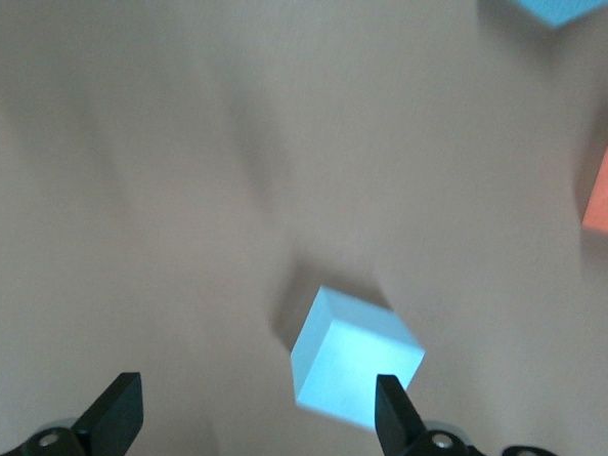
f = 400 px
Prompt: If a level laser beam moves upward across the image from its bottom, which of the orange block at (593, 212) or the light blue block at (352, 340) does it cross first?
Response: the light blue block

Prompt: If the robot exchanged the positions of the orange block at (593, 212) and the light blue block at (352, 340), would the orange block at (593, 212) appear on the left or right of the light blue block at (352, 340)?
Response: left

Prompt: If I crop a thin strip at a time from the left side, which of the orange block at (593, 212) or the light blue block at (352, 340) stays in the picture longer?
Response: the orange block

